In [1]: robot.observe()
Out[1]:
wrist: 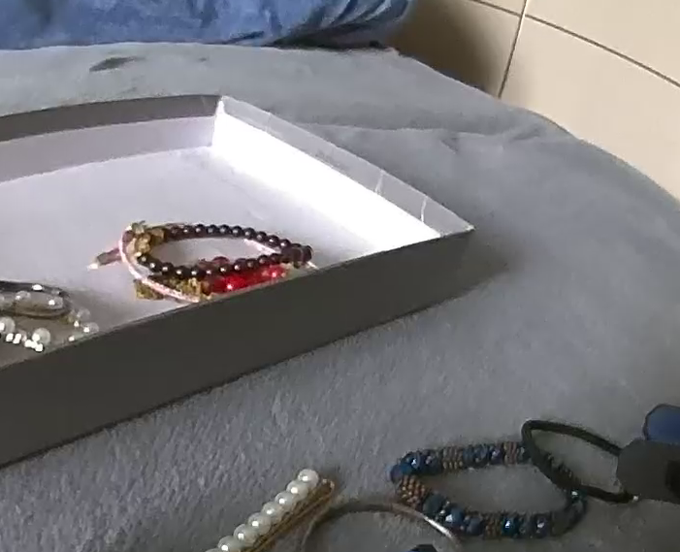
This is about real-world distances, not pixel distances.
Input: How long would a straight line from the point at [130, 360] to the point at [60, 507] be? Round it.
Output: 4 cm
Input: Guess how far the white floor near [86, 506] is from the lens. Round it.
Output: 13 cm
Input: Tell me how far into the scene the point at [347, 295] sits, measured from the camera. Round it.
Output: 21 cm
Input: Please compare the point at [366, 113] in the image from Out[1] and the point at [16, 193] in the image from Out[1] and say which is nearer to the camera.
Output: the point at [16, 193] in the image from Out[1]
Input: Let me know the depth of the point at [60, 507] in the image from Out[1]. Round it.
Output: 13 cm
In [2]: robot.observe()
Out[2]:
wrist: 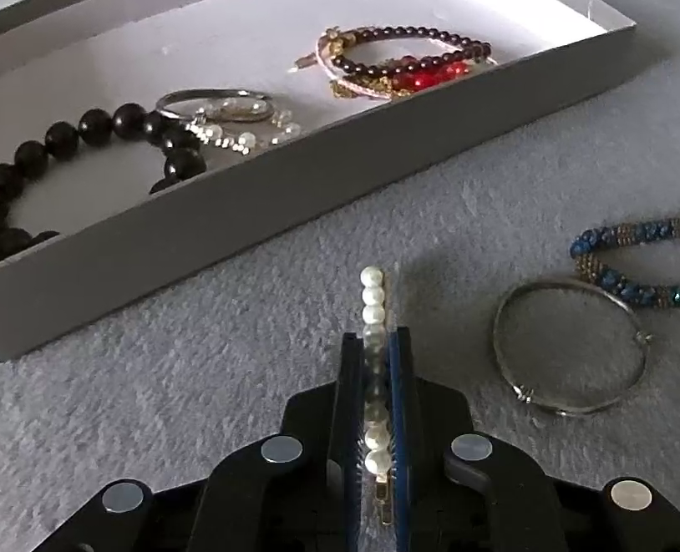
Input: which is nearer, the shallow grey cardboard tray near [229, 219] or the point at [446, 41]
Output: the shallow grey cardboard tray near [229, 219]
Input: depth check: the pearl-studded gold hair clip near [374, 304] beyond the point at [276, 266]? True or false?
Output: false
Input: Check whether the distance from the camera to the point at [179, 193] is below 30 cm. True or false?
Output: true
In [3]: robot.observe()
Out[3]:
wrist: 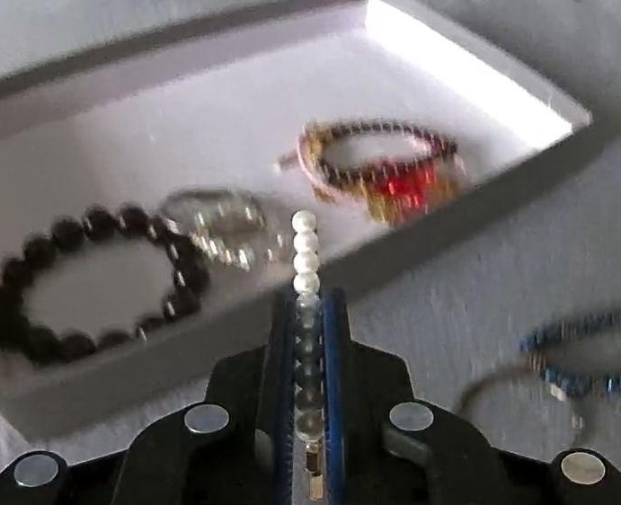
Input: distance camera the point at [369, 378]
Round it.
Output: 9 cm
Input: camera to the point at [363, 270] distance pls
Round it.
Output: 20 cm
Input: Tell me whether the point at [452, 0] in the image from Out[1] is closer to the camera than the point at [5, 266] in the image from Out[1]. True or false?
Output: false
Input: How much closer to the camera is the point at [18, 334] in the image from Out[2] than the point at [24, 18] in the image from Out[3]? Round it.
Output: 26 cm
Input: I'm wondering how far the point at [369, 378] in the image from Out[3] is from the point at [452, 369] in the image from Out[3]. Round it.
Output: 12 cm
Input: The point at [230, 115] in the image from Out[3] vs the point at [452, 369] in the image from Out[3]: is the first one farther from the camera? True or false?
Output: true
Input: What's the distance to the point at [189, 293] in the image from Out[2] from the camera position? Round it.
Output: 15 cm
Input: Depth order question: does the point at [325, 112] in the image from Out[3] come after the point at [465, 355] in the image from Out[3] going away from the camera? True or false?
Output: true
